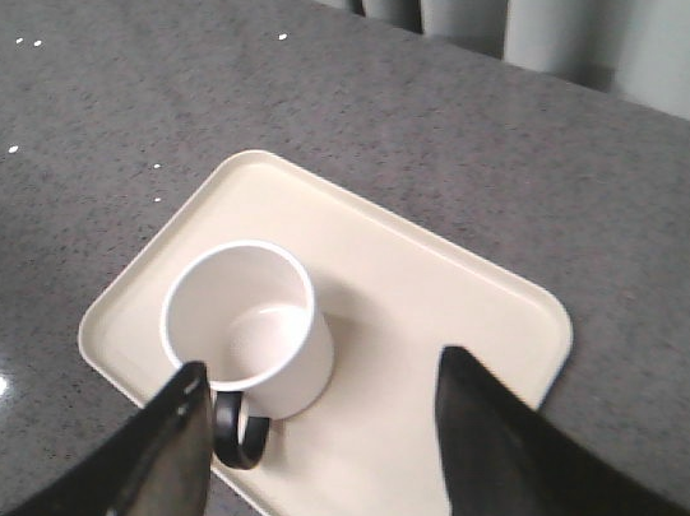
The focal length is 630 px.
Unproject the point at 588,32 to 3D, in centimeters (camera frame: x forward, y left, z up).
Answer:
(50.6, -19.4, 18.0)

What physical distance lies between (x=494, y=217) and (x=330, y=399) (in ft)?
0.59

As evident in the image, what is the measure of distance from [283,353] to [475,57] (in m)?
0.31

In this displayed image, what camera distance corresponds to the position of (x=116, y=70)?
628 millimetres

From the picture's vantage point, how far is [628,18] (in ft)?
1.57

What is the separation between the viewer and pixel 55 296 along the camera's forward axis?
50.3 cm

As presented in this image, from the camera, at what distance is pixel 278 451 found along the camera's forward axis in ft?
1.34

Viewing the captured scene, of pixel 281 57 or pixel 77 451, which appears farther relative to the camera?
pixel 281 57

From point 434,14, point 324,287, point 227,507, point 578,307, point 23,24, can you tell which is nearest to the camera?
point 227,507

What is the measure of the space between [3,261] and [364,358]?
32.9 centimetres

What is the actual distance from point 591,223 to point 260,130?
28.3 cm

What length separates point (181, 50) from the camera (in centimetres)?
62.7

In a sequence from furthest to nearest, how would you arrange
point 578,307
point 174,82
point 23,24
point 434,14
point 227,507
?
point 23,24
point 174,82
point 434,14
point 578,307
point 227,507

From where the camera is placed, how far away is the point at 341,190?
1.606ft

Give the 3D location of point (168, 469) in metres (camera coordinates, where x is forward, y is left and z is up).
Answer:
(0.087, 0.024, -0.029)

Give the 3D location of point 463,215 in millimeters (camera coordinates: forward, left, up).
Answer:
(475, -89, 32)

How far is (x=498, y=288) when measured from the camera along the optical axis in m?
0.44

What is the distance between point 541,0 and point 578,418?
0.31 m

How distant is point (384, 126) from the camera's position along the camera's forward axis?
0.53 m

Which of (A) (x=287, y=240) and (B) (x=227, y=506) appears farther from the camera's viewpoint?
(A) (x=287, y=240)

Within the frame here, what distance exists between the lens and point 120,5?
681 millimetres

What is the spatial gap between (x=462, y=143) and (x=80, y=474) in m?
0.47

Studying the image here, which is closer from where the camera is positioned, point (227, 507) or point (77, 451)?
point (227, 507)
